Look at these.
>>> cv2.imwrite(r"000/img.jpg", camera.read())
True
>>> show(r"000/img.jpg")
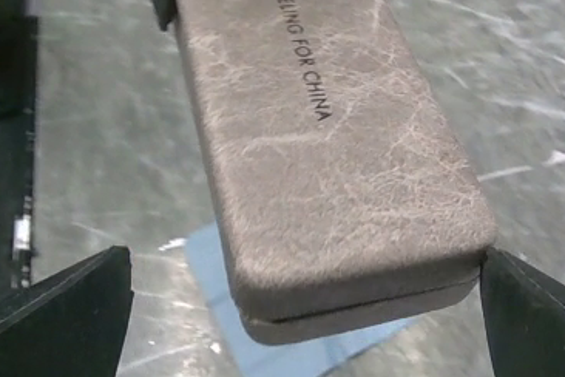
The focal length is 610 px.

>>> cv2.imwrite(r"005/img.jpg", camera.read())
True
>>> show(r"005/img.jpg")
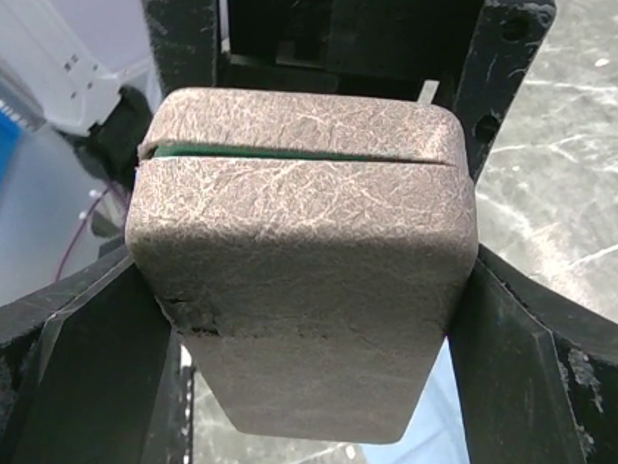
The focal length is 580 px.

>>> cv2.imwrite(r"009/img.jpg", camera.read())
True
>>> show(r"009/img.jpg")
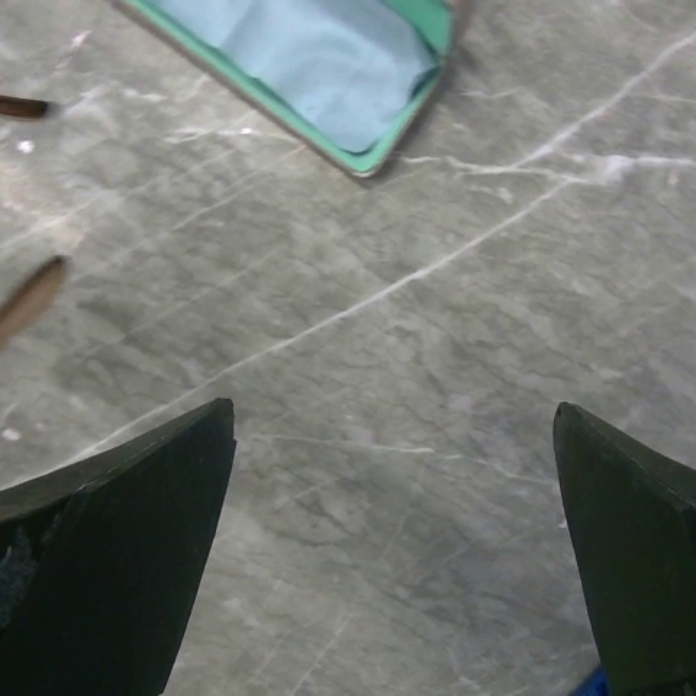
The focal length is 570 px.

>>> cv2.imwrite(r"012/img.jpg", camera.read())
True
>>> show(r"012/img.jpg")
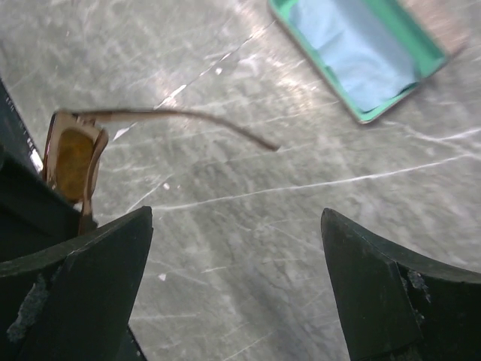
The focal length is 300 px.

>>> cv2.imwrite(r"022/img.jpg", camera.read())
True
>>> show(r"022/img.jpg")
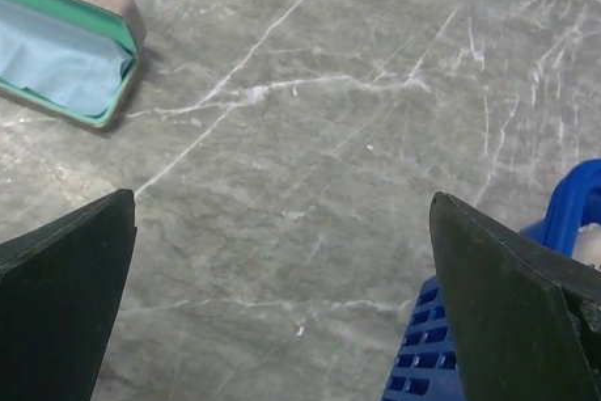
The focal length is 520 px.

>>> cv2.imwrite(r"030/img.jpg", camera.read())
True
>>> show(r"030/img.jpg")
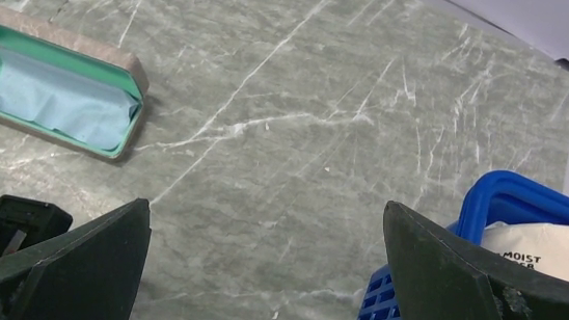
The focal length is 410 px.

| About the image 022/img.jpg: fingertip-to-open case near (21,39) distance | 33.6 centimeters |
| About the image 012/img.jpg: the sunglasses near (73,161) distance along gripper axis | 6.3 centimeters |
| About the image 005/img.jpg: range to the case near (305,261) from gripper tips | 4.4 centimeters |
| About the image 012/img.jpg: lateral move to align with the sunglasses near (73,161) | left: 12.0 centimeters |
